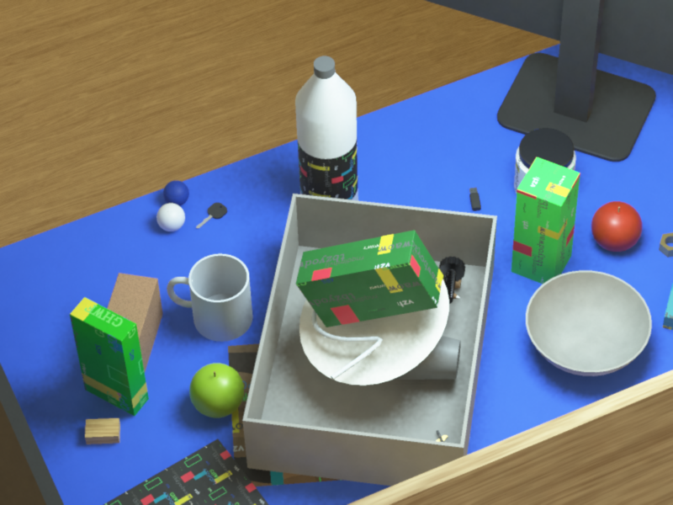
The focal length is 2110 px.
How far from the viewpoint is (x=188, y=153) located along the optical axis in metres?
4.376

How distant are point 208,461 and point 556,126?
804 mm

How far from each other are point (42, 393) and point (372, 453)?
1.653 ft

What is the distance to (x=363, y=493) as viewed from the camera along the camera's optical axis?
114.69 inches

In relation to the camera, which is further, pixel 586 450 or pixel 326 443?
pixel 326 443

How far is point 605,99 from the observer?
3.335m

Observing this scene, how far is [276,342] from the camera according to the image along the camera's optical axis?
3053 mm

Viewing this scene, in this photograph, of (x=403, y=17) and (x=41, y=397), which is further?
(x=403, y=17)

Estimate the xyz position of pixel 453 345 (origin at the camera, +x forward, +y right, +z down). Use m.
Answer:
(2.976, 0.164, 0.131)

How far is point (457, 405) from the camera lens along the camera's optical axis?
299.5 centimetres

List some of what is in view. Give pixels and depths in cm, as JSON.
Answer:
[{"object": "ball", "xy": [176, 193], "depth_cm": 320.4}]

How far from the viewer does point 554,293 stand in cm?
307.2

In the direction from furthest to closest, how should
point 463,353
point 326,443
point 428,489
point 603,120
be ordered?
1. point 603,120
2. point 463,353
3. point 326,443
4. point 428,489

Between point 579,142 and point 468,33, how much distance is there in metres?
1.325

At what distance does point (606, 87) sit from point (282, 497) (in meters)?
0.899

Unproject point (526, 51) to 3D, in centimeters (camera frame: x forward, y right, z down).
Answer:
(453.1, 40.7, -43.1)

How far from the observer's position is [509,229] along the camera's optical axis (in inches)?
125.68

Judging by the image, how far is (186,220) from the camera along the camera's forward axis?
3.217 metres
